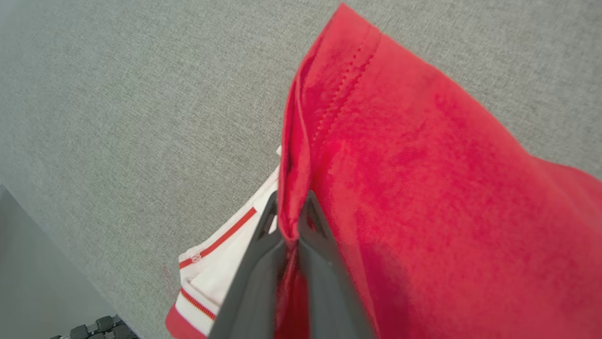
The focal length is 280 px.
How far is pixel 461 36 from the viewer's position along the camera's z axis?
0.157 metres

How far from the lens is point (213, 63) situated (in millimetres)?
185

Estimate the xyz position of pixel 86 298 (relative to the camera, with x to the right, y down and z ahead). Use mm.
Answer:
(-470, 283, 553)

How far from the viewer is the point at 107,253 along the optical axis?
184 mm

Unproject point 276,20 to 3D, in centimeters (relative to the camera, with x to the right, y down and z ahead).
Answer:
(-1.7, -9.9, 18.3)

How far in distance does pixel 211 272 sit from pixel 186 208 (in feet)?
0.155

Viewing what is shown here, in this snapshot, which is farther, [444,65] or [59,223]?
[59,223]

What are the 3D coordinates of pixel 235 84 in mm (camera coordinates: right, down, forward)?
(-43, -55, 177)

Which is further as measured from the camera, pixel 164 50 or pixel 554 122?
pixel 164 50

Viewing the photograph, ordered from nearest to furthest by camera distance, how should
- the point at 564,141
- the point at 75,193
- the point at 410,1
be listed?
the point at 564,141 < the point at 410,1 < the point at 75,193

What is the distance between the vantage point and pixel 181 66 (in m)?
0.190

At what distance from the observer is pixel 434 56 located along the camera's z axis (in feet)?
0.513

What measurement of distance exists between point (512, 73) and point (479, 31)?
0.097ft

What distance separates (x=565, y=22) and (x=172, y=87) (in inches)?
9.22

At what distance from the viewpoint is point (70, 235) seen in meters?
0.199

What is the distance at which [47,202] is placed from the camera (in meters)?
0.209

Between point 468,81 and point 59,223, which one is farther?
point 59,223

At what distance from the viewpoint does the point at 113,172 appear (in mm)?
188

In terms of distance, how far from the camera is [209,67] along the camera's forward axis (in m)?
0.185

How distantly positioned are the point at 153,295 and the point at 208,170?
0.293ft

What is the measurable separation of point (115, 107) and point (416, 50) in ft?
0.685

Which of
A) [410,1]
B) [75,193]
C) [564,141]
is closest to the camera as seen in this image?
[564,141]

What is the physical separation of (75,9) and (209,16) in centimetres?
15.7
